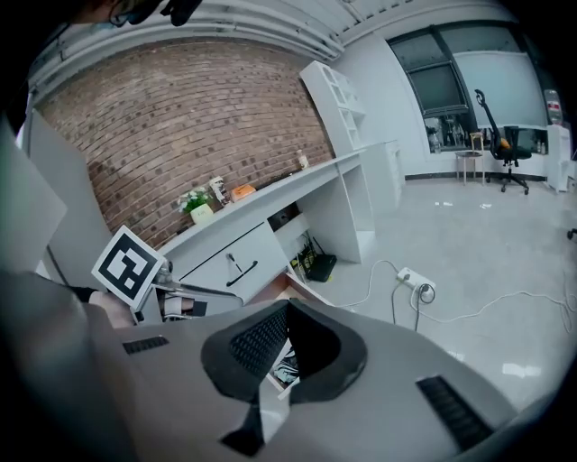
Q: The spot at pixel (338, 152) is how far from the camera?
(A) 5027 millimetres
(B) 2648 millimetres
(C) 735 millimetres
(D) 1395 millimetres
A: (D) 1395 millimetres
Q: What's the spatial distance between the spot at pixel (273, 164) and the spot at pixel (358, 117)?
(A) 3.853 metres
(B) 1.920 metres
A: (B) 1.920 metres
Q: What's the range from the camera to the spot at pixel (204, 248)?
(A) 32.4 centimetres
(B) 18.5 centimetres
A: (A) 32.4 centimetres
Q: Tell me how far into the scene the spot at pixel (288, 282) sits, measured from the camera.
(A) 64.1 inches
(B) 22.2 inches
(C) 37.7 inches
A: (B) 22.2 inches
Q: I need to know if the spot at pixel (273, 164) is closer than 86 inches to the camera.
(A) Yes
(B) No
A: (A) Yes
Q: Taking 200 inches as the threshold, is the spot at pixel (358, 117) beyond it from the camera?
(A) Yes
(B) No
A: (B) No
